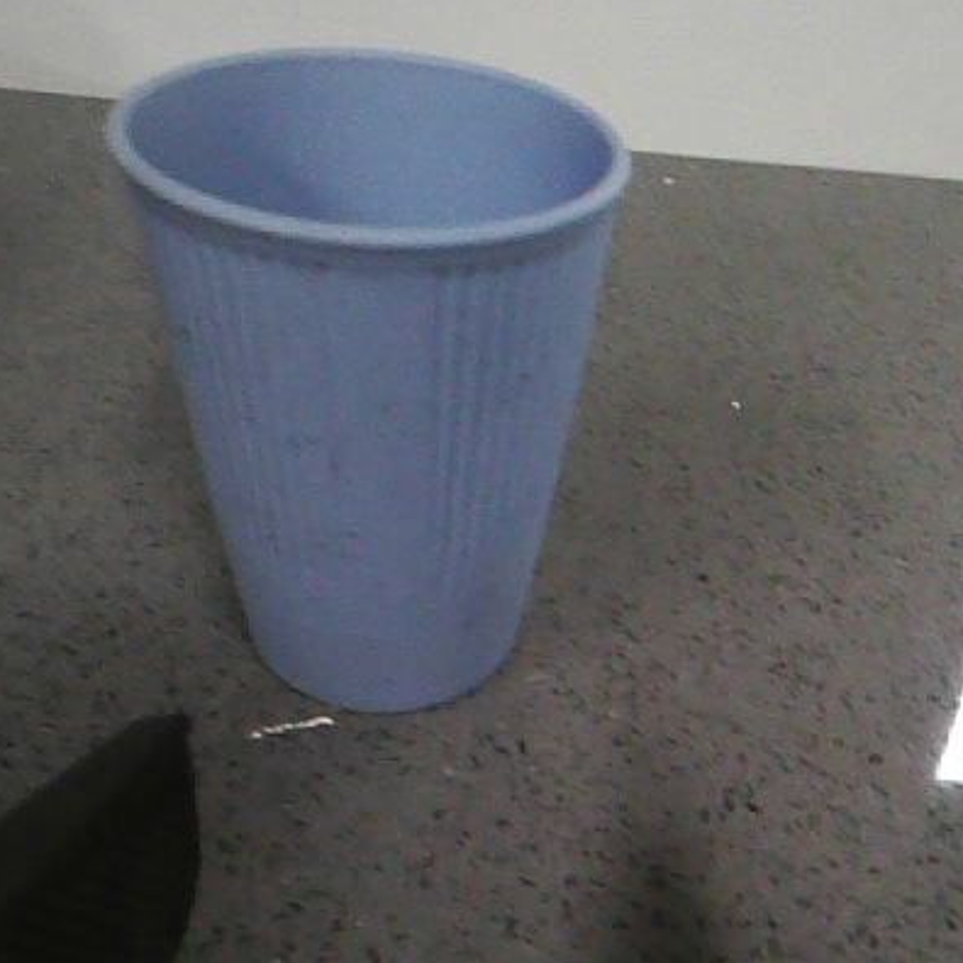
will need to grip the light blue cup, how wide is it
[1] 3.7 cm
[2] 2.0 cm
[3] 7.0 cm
3
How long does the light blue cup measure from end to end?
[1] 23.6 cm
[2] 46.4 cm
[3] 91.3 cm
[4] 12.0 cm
4
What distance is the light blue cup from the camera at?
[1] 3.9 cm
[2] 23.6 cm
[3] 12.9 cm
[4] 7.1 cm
2
